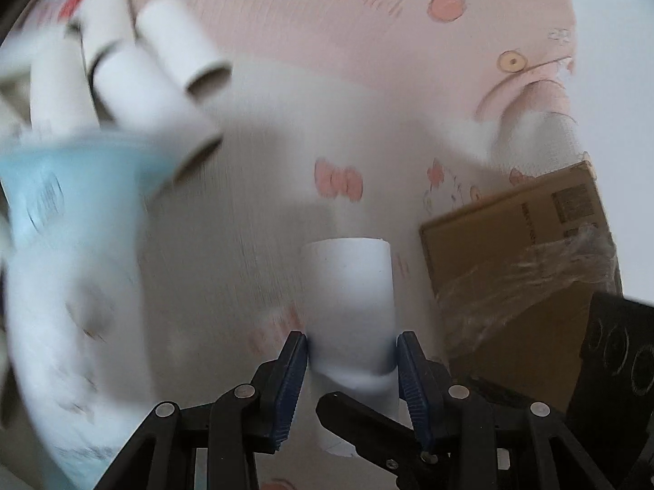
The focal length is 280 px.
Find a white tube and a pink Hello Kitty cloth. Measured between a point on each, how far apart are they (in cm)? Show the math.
White tube: pixel (348, 308), depth ≈ 10.6 cm
Pink Hello Kitty cloth: pixel (384, 98), depth ≈ 28.0 cm
Gap in the image plane ≈ 21.4 cm
Depth gap = 28.0 - 10.6 = 17.4 cm
Straight-line distance = √(gap in the image plane² + depth gap²) = √(21.4² + 17.4²) = 27.6 cm
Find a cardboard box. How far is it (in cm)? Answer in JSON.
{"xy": [533, 357], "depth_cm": 21.0}
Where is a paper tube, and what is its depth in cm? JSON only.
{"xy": [144, 102], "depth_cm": 8.1}
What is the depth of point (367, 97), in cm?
25.6
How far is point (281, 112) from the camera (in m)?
0.177
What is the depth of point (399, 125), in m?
0.287
